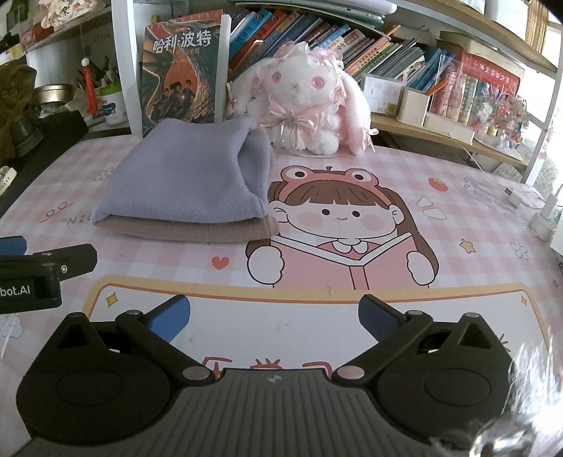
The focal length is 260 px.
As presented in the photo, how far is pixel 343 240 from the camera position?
268 millimetres

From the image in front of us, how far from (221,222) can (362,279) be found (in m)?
0.139

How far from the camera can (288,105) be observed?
1.163ft

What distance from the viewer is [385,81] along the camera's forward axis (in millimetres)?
411

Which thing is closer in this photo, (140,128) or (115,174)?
(115,174)

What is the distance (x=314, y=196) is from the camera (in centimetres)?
32.1

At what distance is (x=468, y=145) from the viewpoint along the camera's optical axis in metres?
0.419

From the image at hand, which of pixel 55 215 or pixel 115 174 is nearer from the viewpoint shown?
pixel 115 174

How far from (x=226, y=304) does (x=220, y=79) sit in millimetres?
347

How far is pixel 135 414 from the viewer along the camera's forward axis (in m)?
0.038

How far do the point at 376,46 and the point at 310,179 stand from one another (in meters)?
0.331

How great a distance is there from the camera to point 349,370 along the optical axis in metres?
0.056

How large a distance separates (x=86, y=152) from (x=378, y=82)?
0.603 metres

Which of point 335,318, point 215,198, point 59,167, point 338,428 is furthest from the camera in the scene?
point 59,167

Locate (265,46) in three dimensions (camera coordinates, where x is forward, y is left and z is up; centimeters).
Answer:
(40.9, 1.2, 35.9)

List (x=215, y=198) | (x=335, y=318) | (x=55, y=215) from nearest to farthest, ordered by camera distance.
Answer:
(x=335, y=318), (x=215, y=198), (x=55, y=215)

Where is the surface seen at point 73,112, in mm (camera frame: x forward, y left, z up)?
(457, 490, 301)

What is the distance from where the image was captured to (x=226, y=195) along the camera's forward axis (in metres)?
0.231

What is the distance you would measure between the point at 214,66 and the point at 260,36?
0.146 m

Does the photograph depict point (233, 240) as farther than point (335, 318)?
Yes

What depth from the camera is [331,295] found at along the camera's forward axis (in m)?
0.220

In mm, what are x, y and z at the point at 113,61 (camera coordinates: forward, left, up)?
(523, 448, 489)

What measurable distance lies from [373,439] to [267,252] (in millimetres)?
221
